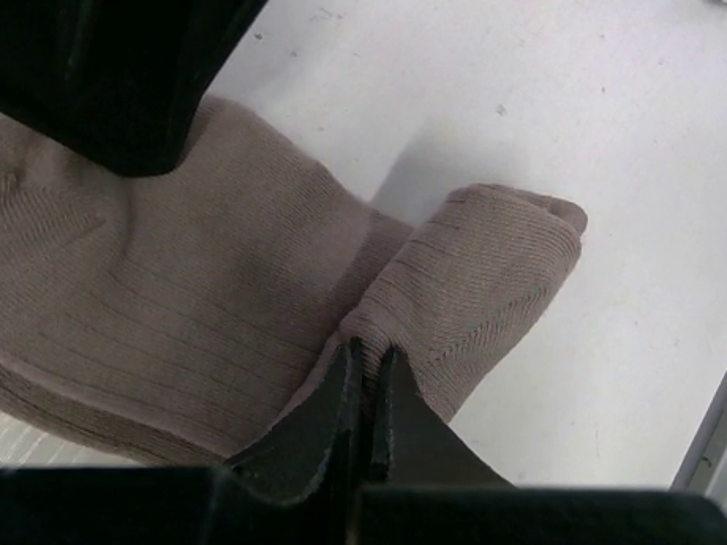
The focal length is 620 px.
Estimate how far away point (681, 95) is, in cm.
23.2
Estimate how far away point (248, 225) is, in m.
0.155
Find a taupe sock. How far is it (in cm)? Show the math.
Location: (479, 272)
Edges: (407, 243), (521, 337)
Size in pixels = sqrt((521 - 407)^2 + (337 - 243)^2) = 148 px
Actual size ≈ 3.5 cm
Distance = focal length * actual size / size in pixels = 620 * 3.5 / 148 = 14.7 cm
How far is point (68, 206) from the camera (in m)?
0.134
